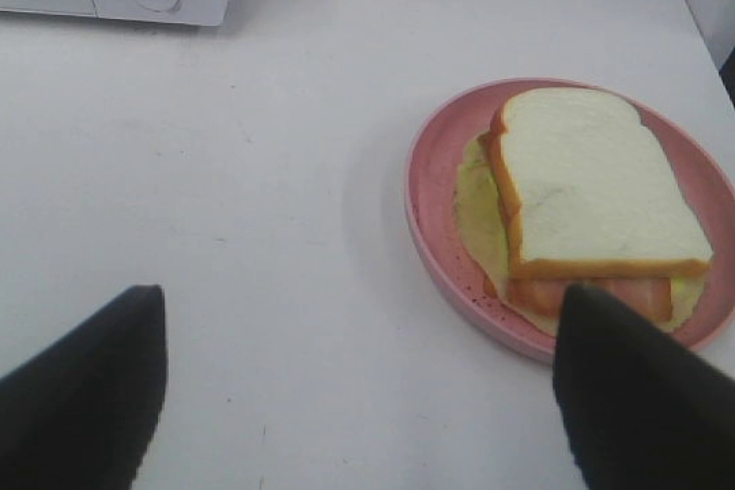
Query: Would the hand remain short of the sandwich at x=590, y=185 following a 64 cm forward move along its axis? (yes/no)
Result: no
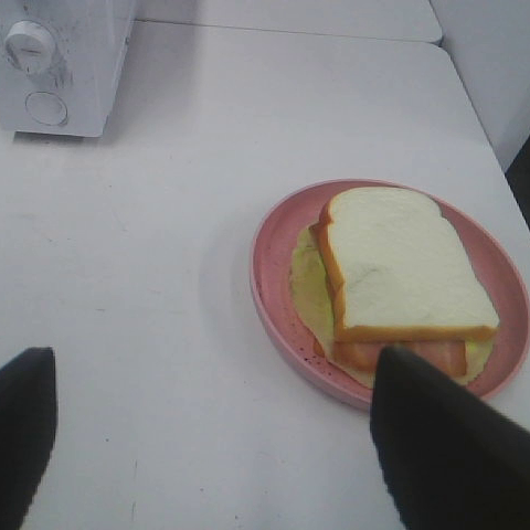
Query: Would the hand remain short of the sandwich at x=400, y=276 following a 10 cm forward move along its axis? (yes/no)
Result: yes
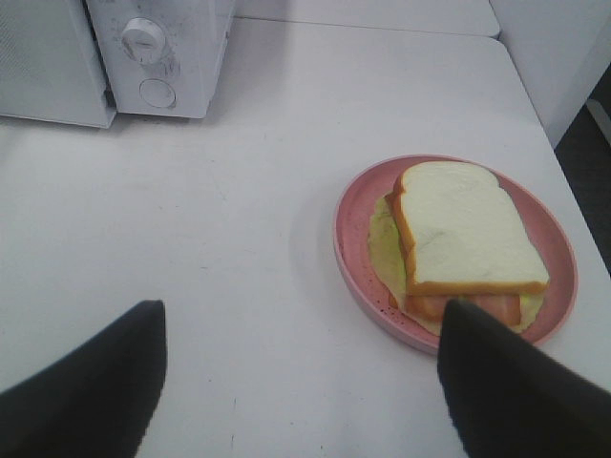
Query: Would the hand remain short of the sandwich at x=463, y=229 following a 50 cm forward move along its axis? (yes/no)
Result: no
